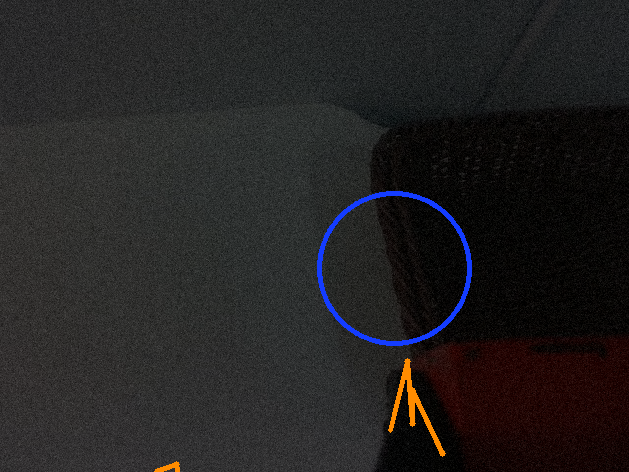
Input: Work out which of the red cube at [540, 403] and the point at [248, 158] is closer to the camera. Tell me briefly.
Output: The red cube at [540, 403].
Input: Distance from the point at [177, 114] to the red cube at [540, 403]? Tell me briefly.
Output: Around 369 mm, point to point.
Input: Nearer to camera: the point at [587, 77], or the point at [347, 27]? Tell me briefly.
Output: the point at [347, 27]
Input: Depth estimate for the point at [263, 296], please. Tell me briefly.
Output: It's 372 mm away.
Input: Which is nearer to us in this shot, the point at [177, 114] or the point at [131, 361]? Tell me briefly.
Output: Should be the point at [131, 361].
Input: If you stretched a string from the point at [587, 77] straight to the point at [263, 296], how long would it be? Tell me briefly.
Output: It comes to 313 mm.
